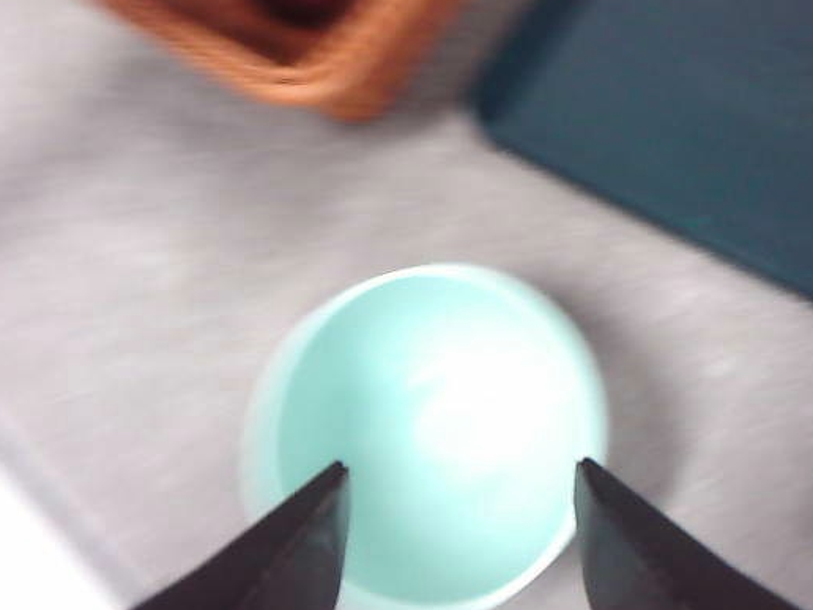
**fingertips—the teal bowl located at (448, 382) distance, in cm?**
Approximately 17.5 centimetres.

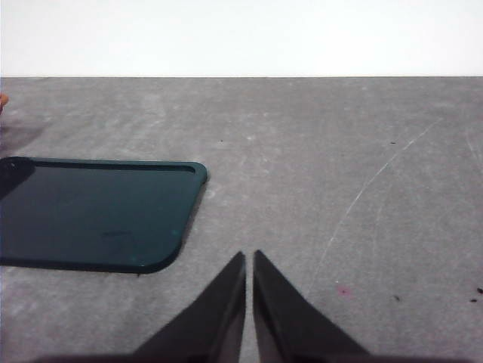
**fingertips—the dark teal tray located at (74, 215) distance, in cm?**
Approximately 26.9 centimetres.

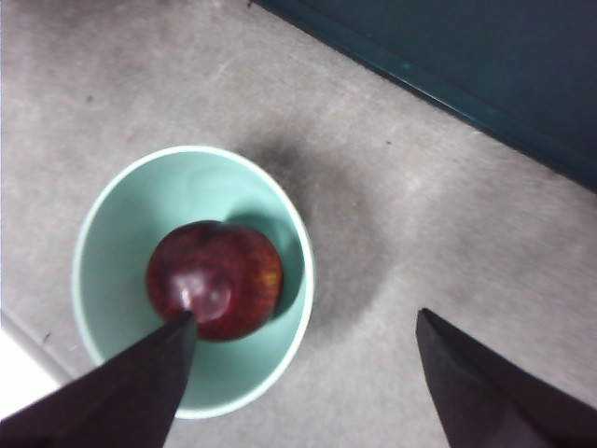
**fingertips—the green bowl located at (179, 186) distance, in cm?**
Approximately 13.2 centimetres.

